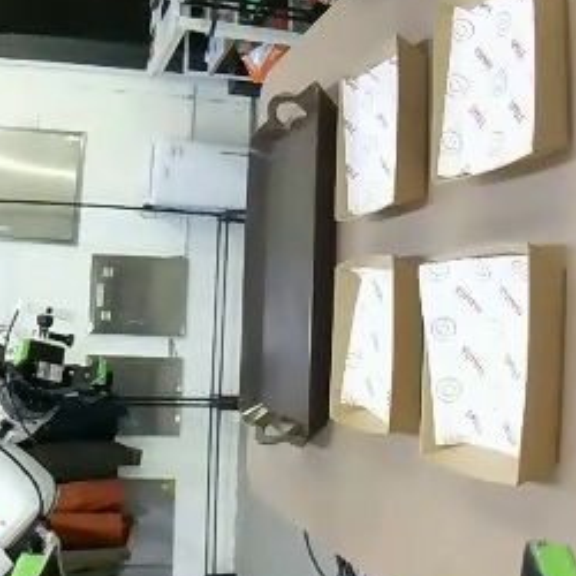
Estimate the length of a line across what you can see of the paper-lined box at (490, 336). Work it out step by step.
Actual size ≈ 14.8 cm
Edge pixels: (490, 249), (490, 480)
Size in the image = 480 - 249 = 231 px
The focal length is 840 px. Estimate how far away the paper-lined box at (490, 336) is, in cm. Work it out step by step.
Depth = focal length · actual size / size in the image = 840 · 14.8 / 231 = 53.8 cm
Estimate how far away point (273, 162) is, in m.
1.048
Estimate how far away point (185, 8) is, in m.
3.046
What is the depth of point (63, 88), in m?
4.149
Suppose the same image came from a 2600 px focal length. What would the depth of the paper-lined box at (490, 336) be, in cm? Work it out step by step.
Depth = focal length · actual size / size in the image = 2600 · 14.8 / 231 = 166.6 cm
